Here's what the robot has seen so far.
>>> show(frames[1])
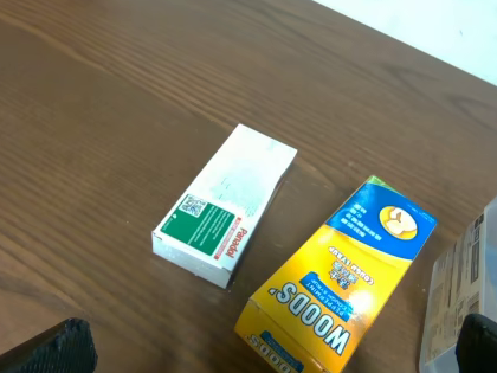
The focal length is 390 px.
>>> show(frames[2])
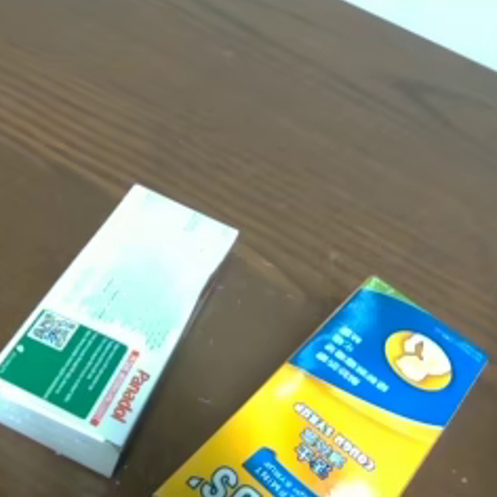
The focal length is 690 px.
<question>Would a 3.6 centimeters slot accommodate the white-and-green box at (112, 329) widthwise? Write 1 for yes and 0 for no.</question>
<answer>0</answer>
